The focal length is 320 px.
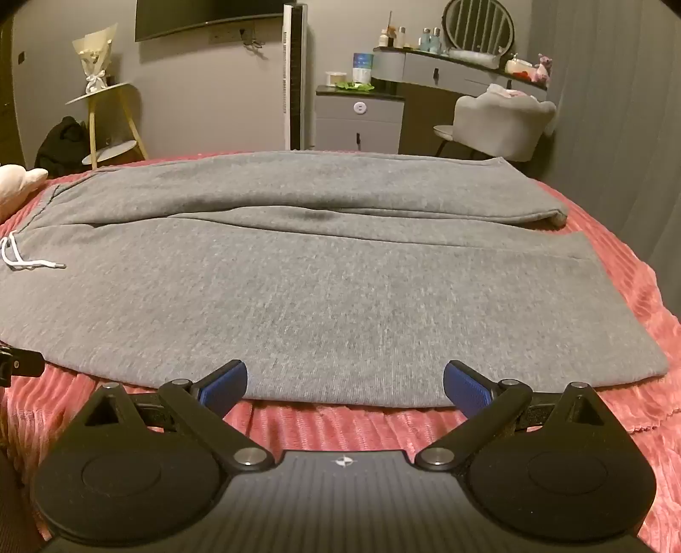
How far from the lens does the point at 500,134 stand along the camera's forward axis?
3.896 ft

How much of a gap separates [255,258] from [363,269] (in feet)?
0.377

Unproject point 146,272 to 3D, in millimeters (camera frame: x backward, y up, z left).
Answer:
(-307, 18, 226)

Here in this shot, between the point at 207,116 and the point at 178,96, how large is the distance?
267 millimetres

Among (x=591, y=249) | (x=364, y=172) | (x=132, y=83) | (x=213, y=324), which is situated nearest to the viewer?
(x=213, y=324)

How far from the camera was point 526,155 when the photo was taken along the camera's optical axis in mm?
1285

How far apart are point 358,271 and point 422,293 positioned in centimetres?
6.4

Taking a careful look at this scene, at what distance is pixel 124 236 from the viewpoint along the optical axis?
34.4cm

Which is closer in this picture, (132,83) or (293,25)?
(293,25)

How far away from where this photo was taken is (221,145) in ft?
5.964

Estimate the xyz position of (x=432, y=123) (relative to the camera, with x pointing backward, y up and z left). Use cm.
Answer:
(-143.6, 85.0, -43.4)

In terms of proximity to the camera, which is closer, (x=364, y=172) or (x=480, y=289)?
(x=480, y=289)

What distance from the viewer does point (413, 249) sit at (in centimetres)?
32.4

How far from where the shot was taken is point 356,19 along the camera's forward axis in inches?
50.76

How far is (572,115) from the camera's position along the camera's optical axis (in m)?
1.092

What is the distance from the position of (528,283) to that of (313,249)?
22.4 centimetres

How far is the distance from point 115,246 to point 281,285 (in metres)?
0.250

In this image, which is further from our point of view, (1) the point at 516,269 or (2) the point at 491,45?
(2) the point at 491,45

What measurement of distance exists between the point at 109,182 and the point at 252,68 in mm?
1553

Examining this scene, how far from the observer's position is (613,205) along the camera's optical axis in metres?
0.912

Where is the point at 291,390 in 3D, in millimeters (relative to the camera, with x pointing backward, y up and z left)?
(-207, -68, 38)

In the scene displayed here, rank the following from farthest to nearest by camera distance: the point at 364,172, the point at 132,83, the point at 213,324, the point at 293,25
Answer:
the point at 132,83, the point at 293,25, the point at 364,172, the point at 213,324

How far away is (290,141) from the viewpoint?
156.5 cm
